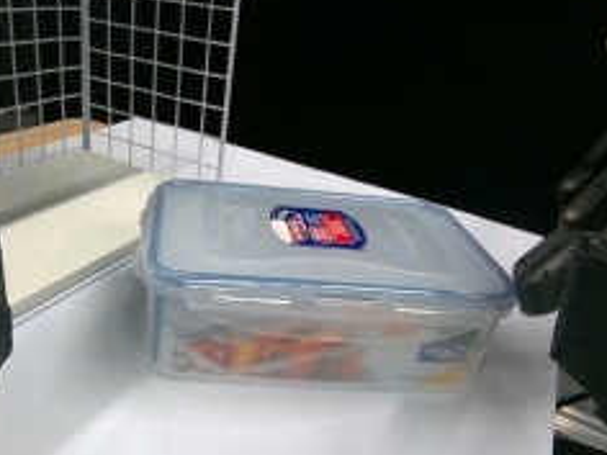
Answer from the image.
From the viewpoint of this photo, the surface at (448, 330) is 11 inches away.
The surface at (142, 150) is farther from the camera than the surface at (546, 412) by 11 inches.
The depth gap between the surface at (232, 314) and the farther surface at (459, 235) is 3 inches.
From the surface at (546, 412) to the surface at (448, 330) it is 3 inches.
Along the camera's viewing axis, the surface at (16, 271) is 13 inches out.
In this image, the depth of the surface at (435, 415) is roughly 12 inches.
